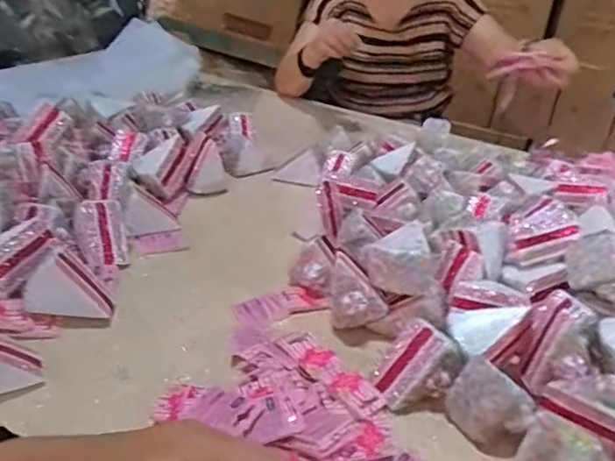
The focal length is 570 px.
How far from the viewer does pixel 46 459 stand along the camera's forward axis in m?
0.294

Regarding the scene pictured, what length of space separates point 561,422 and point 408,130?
868mm

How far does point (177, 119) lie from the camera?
1.016 meters

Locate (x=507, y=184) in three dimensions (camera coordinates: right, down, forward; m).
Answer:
(0.322, -0.074, 0.909)

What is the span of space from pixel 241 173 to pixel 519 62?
0.547 meters

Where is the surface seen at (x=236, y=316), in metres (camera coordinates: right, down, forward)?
(-0.082, 0.100, 0.653)

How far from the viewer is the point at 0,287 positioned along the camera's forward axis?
0.635 metres

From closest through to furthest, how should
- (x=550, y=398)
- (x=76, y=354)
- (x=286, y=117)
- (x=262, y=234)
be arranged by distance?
(x=550, y=398) → (x=76, y=354) → (x=262, y=234) → (x=286, y=117)

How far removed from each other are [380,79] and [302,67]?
0.258 m

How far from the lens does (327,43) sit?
112.6 centimetres

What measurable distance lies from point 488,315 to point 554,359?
2.98 inches

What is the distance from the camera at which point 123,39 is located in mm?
1515

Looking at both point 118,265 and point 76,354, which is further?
point 118,265

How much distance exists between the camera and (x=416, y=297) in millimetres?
630

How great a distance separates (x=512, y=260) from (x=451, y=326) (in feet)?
0.491

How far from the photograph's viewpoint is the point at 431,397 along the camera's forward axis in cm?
57.8

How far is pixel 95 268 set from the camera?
2.345 feet

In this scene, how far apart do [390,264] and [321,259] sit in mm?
102

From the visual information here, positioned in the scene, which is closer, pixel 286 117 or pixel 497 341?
pixel 497 341

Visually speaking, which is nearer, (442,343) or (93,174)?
(442,343)

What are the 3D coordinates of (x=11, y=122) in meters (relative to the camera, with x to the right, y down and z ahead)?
(-0.514, -0.188, 0.983)

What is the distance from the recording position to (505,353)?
0.589 meters

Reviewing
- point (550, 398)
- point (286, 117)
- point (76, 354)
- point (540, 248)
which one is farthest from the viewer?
point (286, 117)
